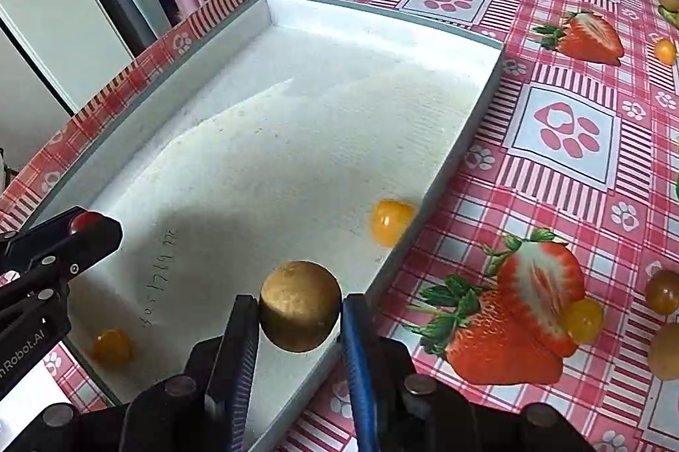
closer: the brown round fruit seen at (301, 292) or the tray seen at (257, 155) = brown round fruit
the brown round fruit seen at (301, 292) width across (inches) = 0.9
